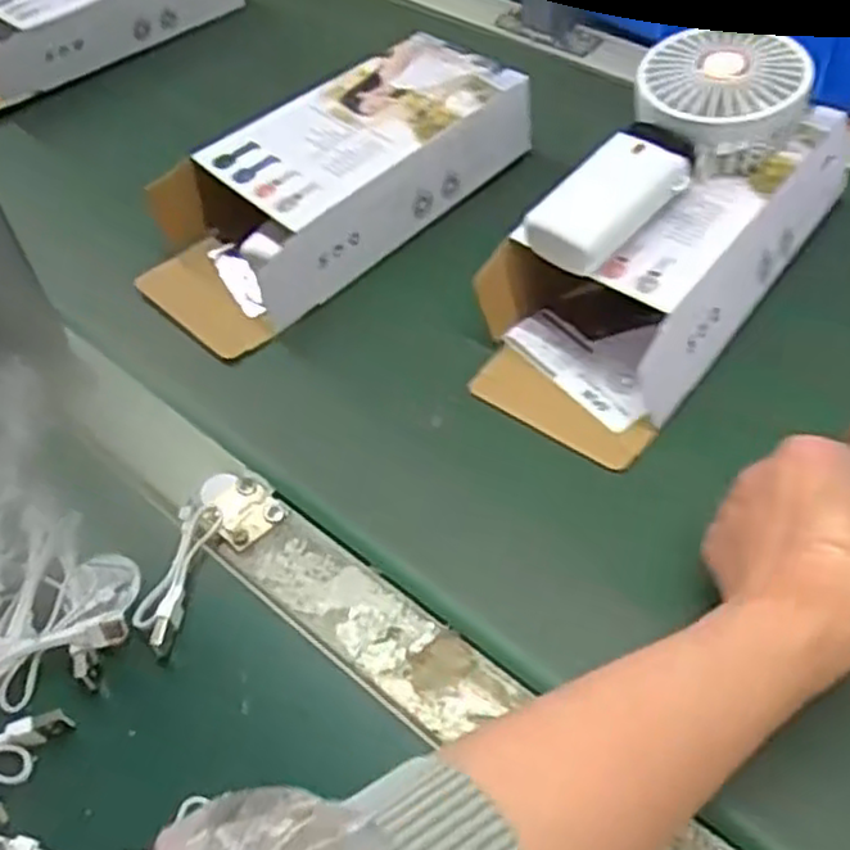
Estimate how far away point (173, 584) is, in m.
0.39
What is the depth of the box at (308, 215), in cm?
54.5
